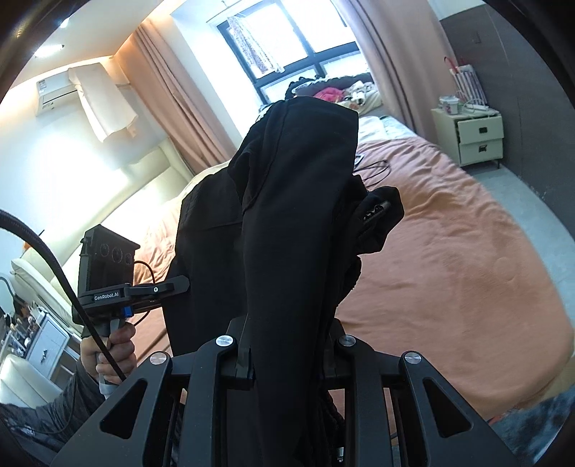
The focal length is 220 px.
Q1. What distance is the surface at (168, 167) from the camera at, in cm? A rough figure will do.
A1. 160 centimeters

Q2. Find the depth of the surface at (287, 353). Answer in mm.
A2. 78 millimeters

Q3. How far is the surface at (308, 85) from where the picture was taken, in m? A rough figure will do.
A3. 1.47 meters

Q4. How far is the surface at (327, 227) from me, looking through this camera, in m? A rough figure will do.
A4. 0.09 meters

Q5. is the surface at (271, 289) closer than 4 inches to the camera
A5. yes

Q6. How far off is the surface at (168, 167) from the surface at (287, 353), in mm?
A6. 1911 millimeters

